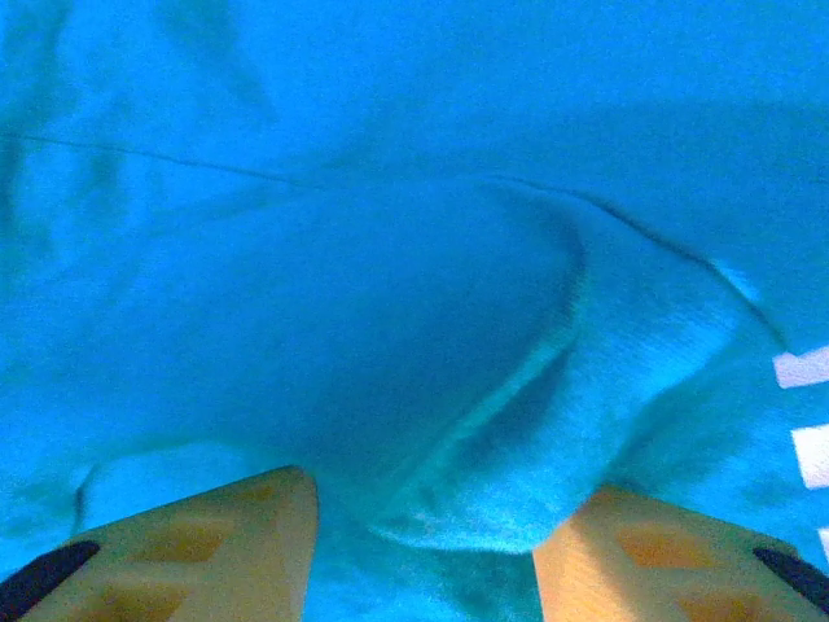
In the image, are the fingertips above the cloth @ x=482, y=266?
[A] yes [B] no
B
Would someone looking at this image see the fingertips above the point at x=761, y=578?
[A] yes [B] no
A
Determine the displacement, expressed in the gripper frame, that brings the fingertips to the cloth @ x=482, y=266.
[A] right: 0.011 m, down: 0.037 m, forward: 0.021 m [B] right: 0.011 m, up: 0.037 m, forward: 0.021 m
B
